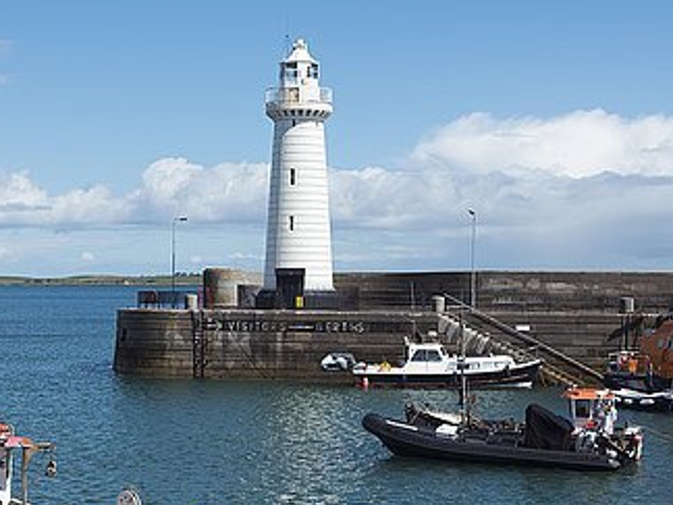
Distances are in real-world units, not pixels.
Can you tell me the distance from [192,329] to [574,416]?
25.5 m

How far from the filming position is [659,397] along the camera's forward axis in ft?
147

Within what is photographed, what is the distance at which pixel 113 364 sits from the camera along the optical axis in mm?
64758

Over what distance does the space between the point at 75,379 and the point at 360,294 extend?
16996mm

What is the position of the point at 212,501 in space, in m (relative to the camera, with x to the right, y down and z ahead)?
(-2.85, 5.77, 27.74)

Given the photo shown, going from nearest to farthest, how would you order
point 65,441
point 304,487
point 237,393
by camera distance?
point 304,487, point 65,441, point 237,393

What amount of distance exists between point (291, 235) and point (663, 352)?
19.2 metres

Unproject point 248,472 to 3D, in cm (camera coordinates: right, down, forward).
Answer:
(-234, 585, 3192)

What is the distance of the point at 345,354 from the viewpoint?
55020mm

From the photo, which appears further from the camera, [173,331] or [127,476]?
[173,331]

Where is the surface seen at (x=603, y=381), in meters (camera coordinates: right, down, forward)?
(11.13, 5.41, 51.51)

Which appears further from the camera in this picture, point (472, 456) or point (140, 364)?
point (140, 364)

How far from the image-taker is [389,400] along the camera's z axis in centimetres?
4834

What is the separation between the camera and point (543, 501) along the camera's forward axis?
1120 inches

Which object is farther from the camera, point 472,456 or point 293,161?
point 293,161

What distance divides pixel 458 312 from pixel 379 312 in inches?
177

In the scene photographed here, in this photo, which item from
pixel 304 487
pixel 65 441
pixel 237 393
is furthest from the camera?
pixel 237 393

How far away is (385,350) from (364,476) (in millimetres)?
23809

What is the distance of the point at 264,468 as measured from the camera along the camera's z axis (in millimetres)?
32575

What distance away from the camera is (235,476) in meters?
31.3

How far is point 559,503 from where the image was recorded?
92.6 feet

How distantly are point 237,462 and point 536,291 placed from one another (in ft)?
112

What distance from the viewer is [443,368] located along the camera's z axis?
51.6 meters
